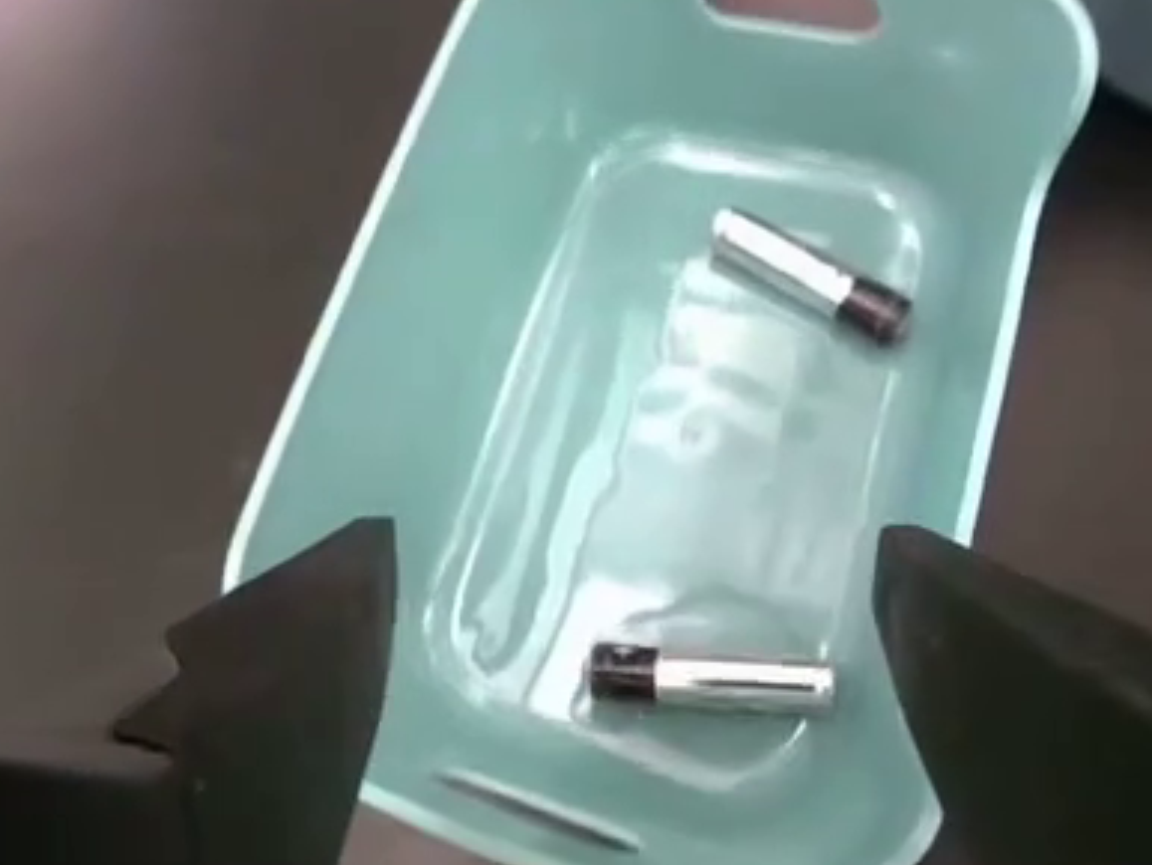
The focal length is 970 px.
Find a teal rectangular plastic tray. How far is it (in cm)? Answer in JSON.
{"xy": [640, 451], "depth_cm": 18.9}
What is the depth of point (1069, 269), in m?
0.194
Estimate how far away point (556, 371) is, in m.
0.196
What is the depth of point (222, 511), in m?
0.210
